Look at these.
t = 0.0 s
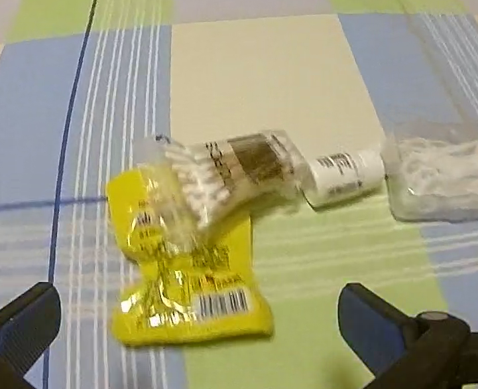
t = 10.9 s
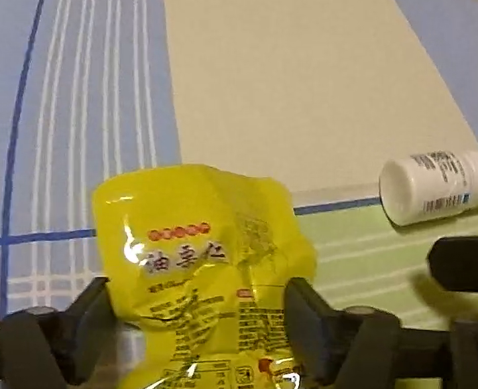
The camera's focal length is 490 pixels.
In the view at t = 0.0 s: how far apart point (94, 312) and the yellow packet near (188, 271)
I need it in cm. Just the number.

5.5

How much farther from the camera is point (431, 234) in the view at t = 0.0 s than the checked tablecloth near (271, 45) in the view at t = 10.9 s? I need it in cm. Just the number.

3.8

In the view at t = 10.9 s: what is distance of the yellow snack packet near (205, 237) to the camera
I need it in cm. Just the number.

15.3

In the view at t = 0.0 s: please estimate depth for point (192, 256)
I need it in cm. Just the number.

25.2

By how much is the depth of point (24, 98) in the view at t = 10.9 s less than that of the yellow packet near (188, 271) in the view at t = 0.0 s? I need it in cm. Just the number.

4.2

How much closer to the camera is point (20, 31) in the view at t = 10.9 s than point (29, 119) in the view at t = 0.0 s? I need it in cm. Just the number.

9.1

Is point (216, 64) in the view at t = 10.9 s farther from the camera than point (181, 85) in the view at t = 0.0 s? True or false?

False.

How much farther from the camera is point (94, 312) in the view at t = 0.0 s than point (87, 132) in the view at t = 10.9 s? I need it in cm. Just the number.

4.5

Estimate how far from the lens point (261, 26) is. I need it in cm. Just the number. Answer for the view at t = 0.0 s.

39.3

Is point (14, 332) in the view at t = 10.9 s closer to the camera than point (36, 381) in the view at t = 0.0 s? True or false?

True.

